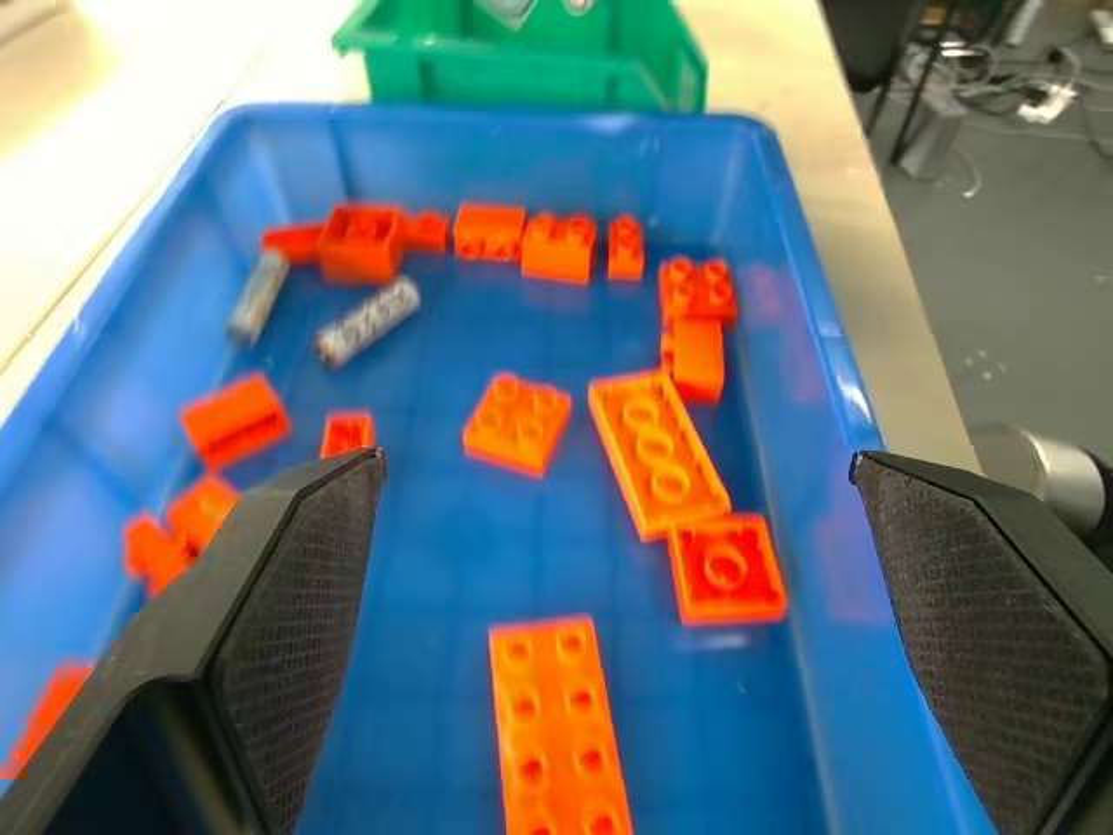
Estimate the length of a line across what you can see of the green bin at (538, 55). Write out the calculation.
True size ≈ 15.0 cm
Edge pixels: (364, 55), (701, 55)
Apparent size = 701 − 364 = 337 px
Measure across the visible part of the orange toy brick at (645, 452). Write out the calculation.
True size ≈ 3.1 cm
Edge pixels: (613, 465), (697, 432)
Apparent size = √((697 − 613)² + (465 − 432)²) = 90 px
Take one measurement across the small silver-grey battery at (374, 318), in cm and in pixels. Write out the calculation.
True size ≈ 4.7 cm
Edge pixels: (321, 354), (416, 290)
Apparent size = √((416 − 321)² + (354 − 290)²) = 115 px
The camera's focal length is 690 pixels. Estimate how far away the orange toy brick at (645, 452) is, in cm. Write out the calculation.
Distance = focal length × true size ÷ apparent size = 690 × 3.1 ÷ 90 = 23.8 cm
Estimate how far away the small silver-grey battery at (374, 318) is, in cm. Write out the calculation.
Distance = focal length × true size ÷ apparent size = 690 × 4.7 ÷ 115 = 28.2 cm
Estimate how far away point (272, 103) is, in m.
0.285
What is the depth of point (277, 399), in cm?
25.9
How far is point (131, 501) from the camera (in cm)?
21.6
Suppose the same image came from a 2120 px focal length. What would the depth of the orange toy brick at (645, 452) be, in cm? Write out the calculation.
Distance = focal length × true size ÷ apparent size = 2120 × 3.1 ÷ 90 = 73.0 cm
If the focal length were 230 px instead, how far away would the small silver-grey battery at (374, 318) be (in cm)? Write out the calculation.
Distance = focal length × true size ÷ apparent size = 230 × 4.7 ÷ 115 = 9.4 cm
